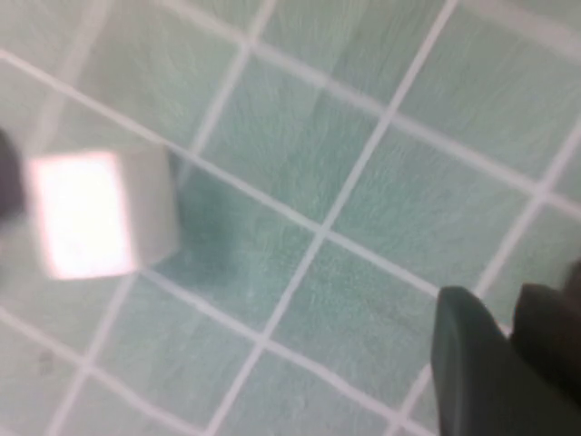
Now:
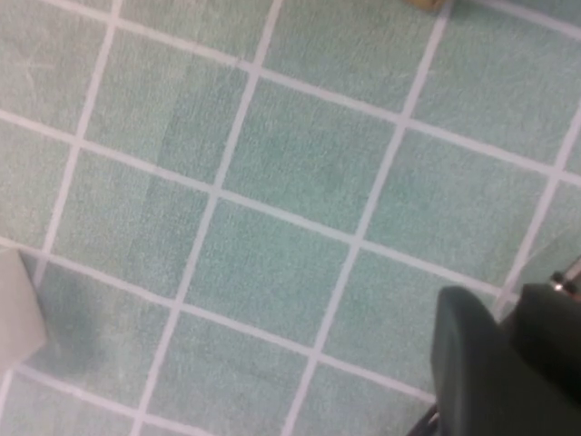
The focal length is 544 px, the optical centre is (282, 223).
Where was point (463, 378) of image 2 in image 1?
on the gripper
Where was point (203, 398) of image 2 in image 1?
[334, 334]
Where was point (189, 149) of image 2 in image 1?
[367, 64]
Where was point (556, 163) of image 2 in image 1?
out of view
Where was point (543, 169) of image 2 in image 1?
out of view
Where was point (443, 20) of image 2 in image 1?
out of view
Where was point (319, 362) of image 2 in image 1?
hidden
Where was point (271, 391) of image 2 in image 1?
[410, 340]
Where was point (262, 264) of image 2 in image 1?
[425, 203]
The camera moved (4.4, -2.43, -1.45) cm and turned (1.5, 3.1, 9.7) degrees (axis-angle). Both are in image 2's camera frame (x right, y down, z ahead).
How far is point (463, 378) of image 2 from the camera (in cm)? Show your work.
In image 1: it moves with the camera, so can't triangulate
Depth by eye ≈ 8.0 cm
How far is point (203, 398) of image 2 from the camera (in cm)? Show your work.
In image 1: (334, 334)
Lens distortion: small
Corrected for the turn = (334, 334) rotated by (-1.5, -3.1, -9.7) degrees = (324, 340)
Disparity in x = 324 - 203 = 121 px
Pixels from centre = 324 - 282 = 42 px
Depth = (focal length × move right - pixels from centre × move ahead) / disparity = (544 × 4.4 - 42 × (-1.45)) / 121 = (2393.6 - (-60.9)) / 121 = 2454.5 / 121 = 20.3 cm
